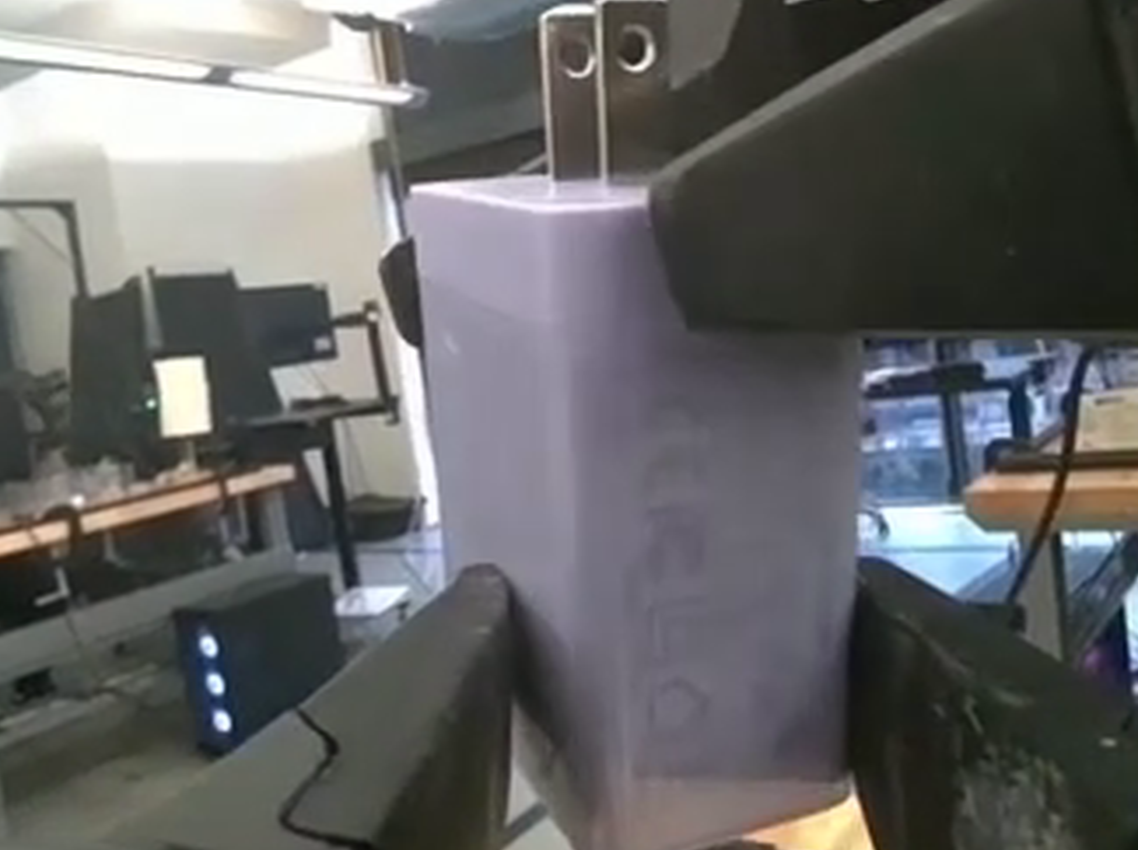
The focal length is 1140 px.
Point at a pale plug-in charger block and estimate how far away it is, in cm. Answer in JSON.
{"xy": [646, 480], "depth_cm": 8.8}
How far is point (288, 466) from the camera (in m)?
3.897
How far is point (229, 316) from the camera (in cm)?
391.3
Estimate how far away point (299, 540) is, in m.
3.951
